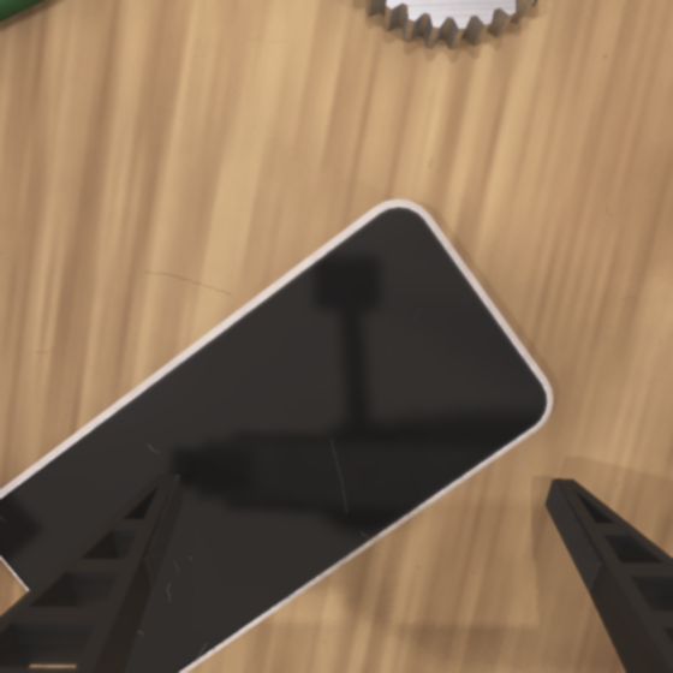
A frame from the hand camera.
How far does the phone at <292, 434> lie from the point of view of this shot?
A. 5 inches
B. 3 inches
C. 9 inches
A
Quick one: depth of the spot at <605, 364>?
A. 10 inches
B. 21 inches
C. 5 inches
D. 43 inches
C
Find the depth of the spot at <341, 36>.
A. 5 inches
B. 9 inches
A
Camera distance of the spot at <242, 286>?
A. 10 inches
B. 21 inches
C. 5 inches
C
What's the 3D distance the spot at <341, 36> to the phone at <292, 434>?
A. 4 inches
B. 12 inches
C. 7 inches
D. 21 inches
A
